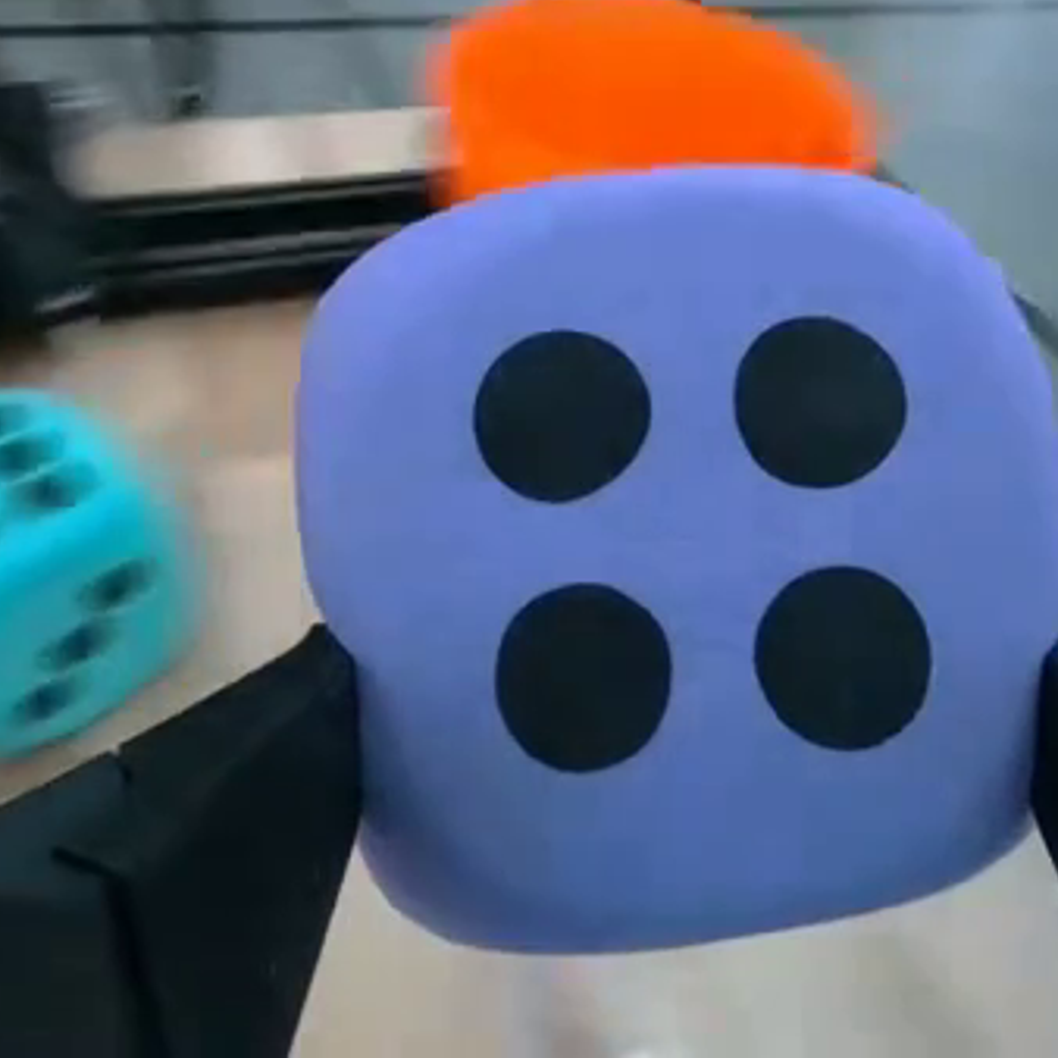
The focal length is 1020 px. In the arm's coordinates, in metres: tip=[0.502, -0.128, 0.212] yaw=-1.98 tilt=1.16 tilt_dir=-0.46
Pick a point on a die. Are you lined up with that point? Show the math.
Die: at (687, 480)
Where the gripper would land, going straight down: (701, 671)
Gap right in the picture ≈ -0.006 m
Gap up in the picture ≈ 0.006 m
Picture right, in the arm's axes = (cos(yaw), sin(yaw)) = (cos(-1.98), sin(-1.98)) = (-0.398, -0.917)
Picture up, in the arm's axes = (-sin(yaw), cos(yaw)) = (0.917, -0.398)
Move = gap right × picture right + gap up × picture up = -0.006 × (-0.398, -0.917) + 0.006 × (0.917, -0.398) = (0.008, 0.003) m
Target = tip + move = (0.502, -0.128) + (0.008, 0.003) = (0.510, -0.125) m
Length of the move = √(0.008² + 0.003²) = 0.009 m
Lined up (within 0.02 m)? 0.009 < 0.02, so yes
